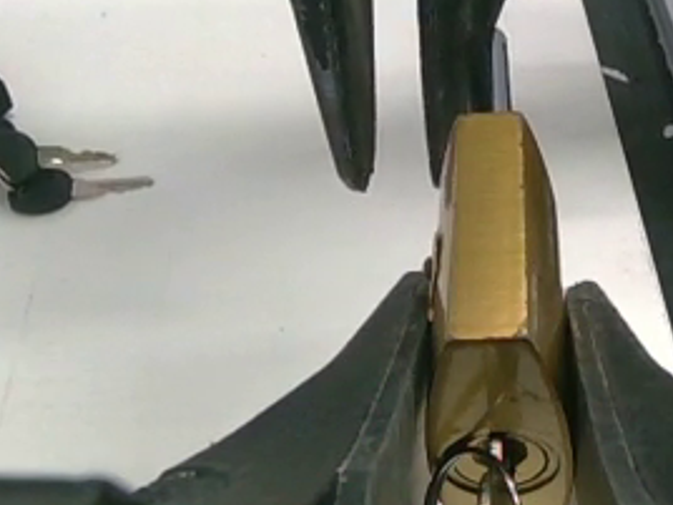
The brass padlock seen at <498, 287> and point <192, 172> are 0.330 m apart.
A string stretched from point <415, 144> to point <114, 8> would measure 0.173 m.
The depth of point <114, 8> is 0.498 m.
Seen from the camera, the brass padlock seen at <498, 287> lies at a depth of 0.106 m.
The distance between the lens and point <51, 84> is 0.464 m.
As far as I can tell, point <26, 197> is 0.411 m from the camera.
The camera sees point <192, 172> at a depth of 0.425 m.
The camera depth at point <415, 144> is 0.430 m.
